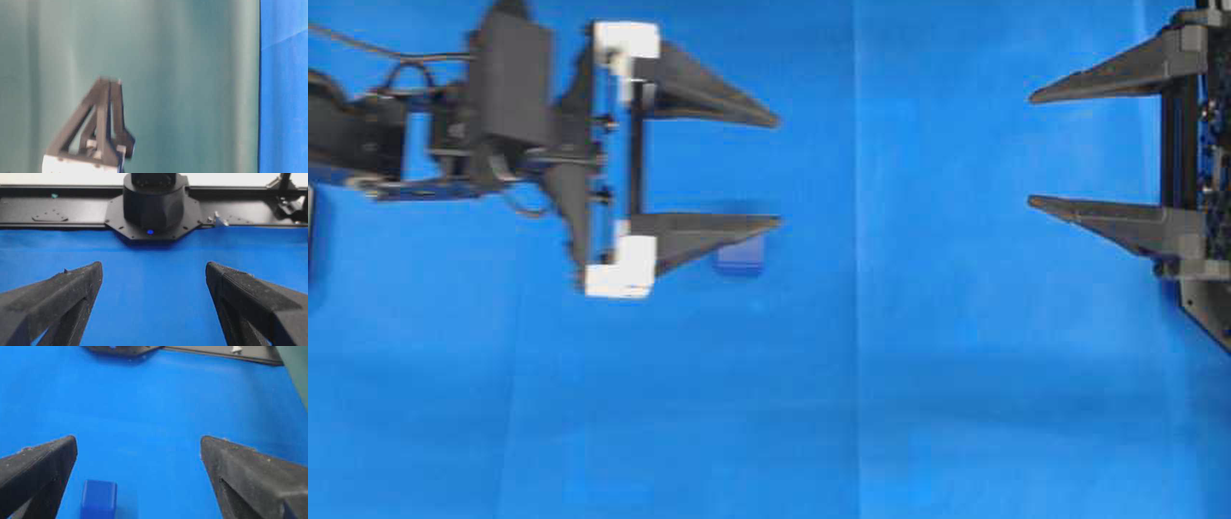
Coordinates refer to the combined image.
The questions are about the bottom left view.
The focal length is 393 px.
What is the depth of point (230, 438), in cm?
62.4
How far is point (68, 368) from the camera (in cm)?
70.1
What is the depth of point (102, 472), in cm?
51.8
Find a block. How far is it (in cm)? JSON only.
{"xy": [98, 503], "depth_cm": 42.6}
